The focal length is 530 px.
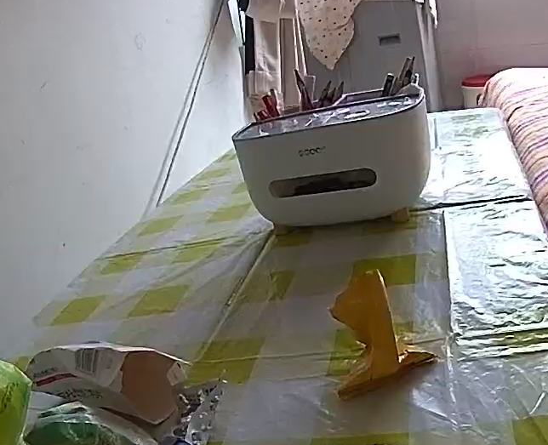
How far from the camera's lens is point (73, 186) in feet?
3.20

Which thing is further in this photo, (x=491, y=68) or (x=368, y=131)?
(x=491, y=68)

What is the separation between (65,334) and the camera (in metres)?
0.52

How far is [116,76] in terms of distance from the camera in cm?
112.4

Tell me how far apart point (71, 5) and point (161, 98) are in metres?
0.37

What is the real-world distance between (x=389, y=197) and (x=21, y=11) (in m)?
0.79

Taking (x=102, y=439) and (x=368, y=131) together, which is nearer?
(x=102, y=439)

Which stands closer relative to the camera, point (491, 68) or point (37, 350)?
point (37, 350)

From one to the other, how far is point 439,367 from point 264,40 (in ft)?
5.37

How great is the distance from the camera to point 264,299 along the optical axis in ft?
1.52

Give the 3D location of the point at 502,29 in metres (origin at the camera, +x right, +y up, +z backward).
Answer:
(1.094, 1.020, -2.359)

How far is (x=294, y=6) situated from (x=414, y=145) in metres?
1.32

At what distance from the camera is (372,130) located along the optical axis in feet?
1.63

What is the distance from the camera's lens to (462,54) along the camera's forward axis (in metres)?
2.48

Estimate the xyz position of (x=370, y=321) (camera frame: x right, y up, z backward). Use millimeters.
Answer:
(58, -60, -309)

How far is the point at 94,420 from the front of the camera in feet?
0.91

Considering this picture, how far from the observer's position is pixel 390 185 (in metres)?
0.52
